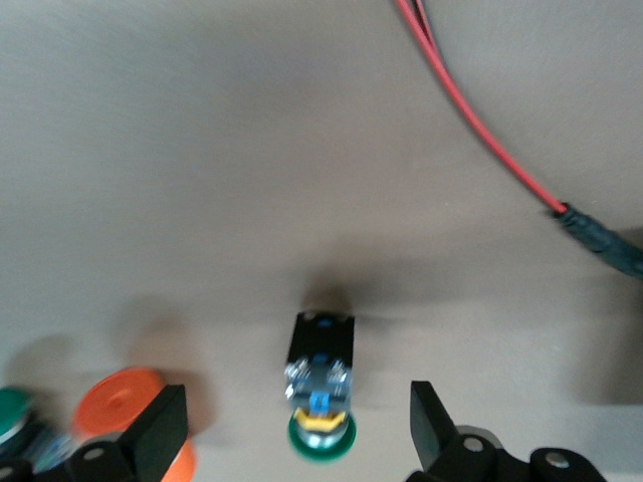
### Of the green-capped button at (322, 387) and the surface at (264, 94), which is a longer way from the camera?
the green-capped button at (322, 387)

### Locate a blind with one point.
blind not found

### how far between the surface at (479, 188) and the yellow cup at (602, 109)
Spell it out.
no yellow cup in view

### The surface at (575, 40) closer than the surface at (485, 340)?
yep

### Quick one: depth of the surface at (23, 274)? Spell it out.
eight inches

